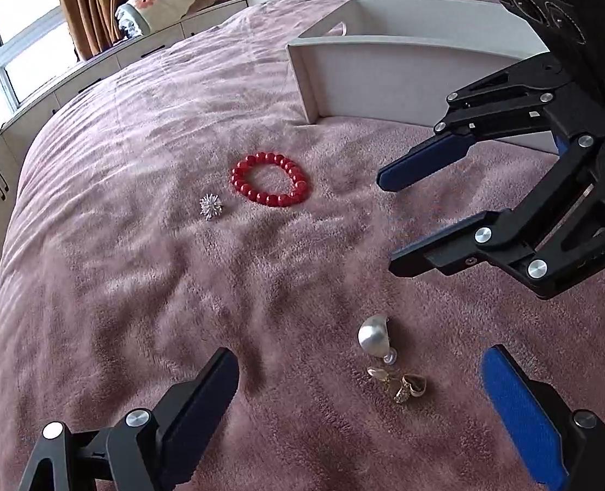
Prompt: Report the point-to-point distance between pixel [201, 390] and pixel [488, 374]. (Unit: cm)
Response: 9.6 centimeters.

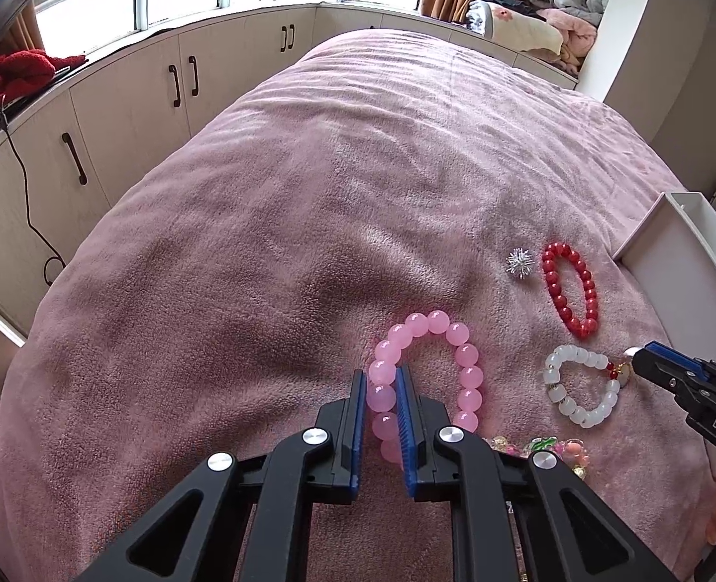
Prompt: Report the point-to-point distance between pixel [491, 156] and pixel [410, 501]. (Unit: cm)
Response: 27.9 centimeters.

